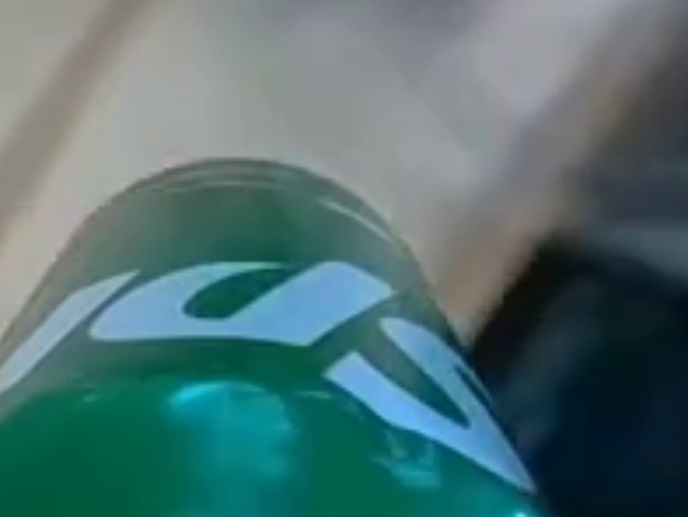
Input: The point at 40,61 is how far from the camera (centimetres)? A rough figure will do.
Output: 28 centimetres
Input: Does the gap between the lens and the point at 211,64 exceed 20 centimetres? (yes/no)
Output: Yes
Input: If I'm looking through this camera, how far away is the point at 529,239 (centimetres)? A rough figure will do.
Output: 35 centimetres
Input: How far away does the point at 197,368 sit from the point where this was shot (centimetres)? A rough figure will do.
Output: 8 centimetres
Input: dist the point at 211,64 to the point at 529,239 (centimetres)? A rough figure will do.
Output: 11 centimetres
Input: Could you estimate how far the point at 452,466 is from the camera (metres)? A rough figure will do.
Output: 0.09 metres
